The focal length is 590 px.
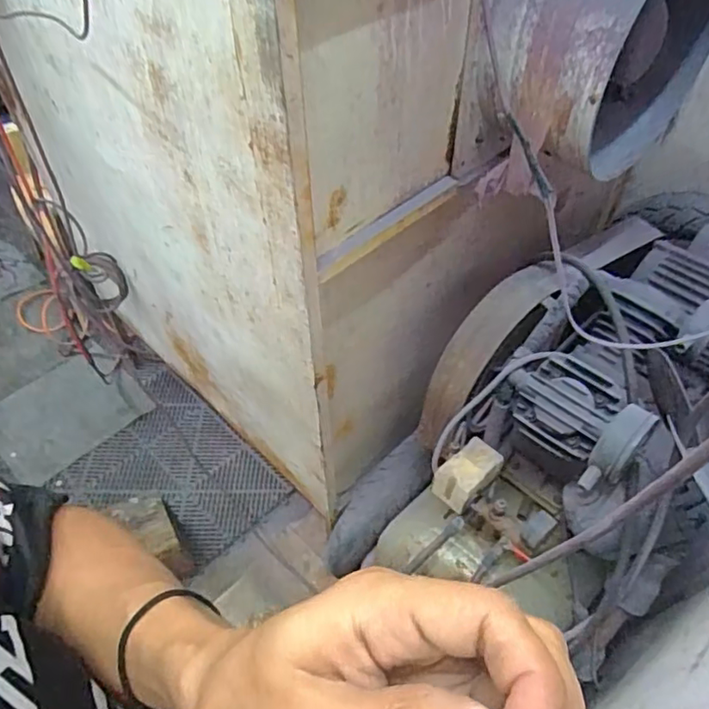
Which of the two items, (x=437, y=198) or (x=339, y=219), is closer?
(x=339, y=219)

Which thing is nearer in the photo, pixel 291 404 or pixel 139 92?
pixel 139 92

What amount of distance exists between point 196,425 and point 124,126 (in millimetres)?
974

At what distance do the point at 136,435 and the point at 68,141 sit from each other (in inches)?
33.56

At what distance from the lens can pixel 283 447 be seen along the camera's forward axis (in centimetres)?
114.0

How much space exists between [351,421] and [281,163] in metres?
0.523

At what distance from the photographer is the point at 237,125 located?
61.5 centimetres

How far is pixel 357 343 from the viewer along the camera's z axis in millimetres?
911

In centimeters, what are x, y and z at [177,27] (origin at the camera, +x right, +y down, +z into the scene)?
(-16.5, -30.9, 59.9)

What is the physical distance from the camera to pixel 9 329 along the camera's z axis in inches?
78.85

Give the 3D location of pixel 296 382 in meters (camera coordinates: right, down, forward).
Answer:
(-0.082, 0.045, 0.883)

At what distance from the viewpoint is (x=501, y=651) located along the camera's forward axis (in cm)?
15.9

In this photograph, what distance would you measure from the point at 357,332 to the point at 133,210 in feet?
1.444

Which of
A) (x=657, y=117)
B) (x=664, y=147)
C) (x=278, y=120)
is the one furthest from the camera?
(x=664, y=147)

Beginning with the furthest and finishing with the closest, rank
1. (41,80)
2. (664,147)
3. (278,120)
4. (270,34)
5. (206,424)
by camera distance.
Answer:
(206,424) → (664,147) → (41,80) → (278,120) → (270,34)

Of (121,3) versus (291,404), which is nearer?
(121,3)

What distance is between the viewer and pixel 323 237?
0.690 meters

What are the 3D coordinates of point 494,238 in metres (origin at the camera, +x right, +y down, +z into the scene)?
(0.241, -0.191, 1.002)

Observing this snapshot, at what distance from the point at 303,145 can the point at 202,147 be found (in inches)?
6.65

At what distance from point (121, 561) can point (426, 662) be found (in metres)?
0.206

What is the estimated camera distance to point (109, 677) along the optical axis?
0.896 feet

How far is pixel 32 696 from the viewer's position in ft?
0.720

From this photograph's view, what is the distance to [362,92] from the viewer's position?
2.048 feet
